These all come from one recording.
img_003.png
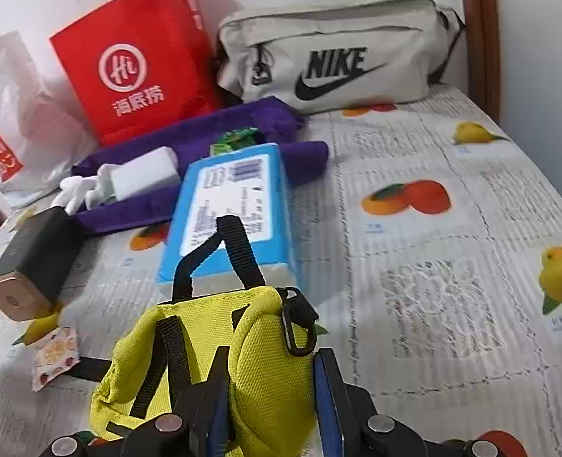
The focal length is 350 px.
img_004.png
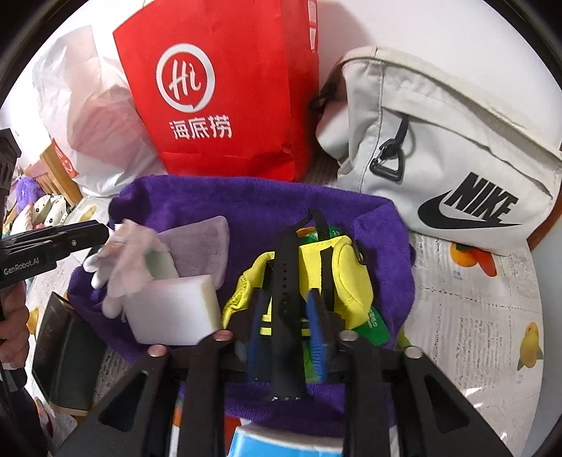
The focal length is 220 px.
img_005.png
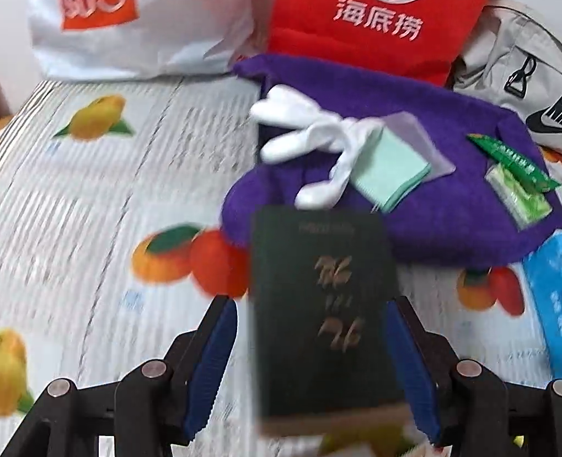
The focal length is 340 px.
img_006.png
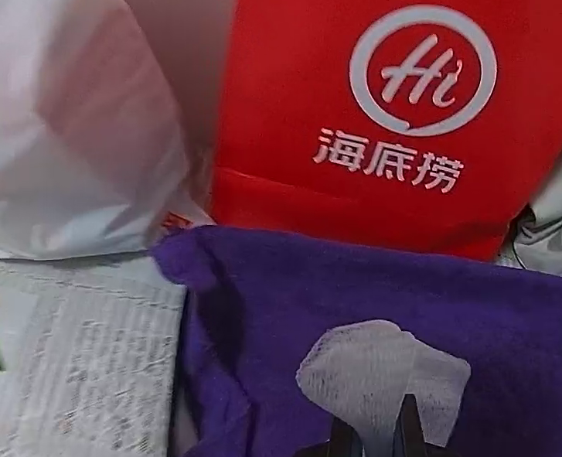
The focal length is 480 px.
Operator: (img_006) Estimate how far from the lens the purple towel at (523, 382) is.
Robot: around 296 mm
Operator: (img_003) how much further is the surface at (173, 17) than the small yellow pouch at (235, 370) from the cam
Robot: around 339 mm
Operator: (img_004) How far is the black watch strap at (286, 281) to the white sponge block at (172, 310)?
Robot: around 90 mm
